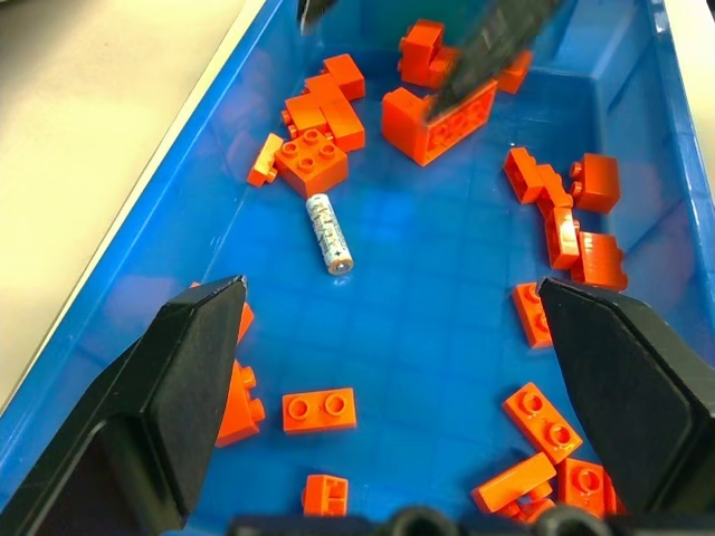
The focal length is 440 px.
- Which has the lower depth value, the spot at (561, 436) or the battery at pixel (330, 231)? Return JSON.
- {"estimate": "spot at (561, 436)"}
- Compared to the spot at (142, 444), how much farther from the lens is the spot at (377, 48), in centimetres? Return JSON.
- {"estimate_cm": 26.2}
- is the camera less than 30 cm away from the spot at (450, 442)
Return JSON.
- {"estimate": true}
